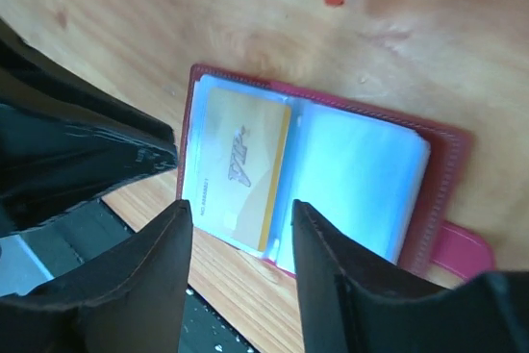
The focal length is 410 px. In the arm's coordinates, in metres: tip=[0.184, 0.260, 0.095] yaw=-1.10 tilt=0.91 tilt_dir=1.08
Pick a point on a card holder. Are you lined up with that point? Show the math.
Card holder: at (431, 235)
Spot straight below the gripper: (317, 175)
Gap right in the picture ≈ 0.054 m
Gap up in the picture ≈ -0.023 m
Picture right, in the arm's axes = (cos(yaw), sin(yaw)) = (cos(-1.10), sin(-1.10)) = (0.454, -0.891)
Picture up, in the arm's axes = (-sin(yaw), cos(yaw)) = (0.891, 0.454)
Move = gap right · picture right + gap up · picture up = 0.054 · (0.454, -0.891) + (-0.023) · (0.891, 0.454) = (0.004, -0.059) m
Target = tip + move = (0.184, 0.260) + (0.004, -0.059) = (0.188, 0.201) m
Length of the move = √(0.004² + (-0.059)²) = 0.059 m
Lined up (within 0.02 m)? 0.059 ≥ 0.02, so no
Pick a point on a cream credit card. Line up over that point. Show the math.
Cream credit card: at (244, 124)
Spot straight below the gripper: (317, 175)
Gap right in the picture ≈ -0.044 m
Gap up in the picture ≈ 0.024 m
Picture right, in the arm's axes = (cos(yaw), sin(yaw)) = (cos(-1.10), sin(-1.10)) = (0.454, -0.891)
Picture up, in the arm's axes = (-sin(yaw), cos(yaw)) = (0.891, 0.454)
Move = gap right · picture right + gap up · picture up = -0.044 · (0.454, -0.891) + 0.024 · (0.891, 0.454) = (0.001, 0.050) m
Target = tip + move = (0.184, 0.260) + (0.001, 0.050) = (0.185, 0.310) m
Length of the move = √(0.001² + 0.050²) = 0.050 m
Lined up already (within 0.02 m)? 0.050 ≥ 0.02, so no
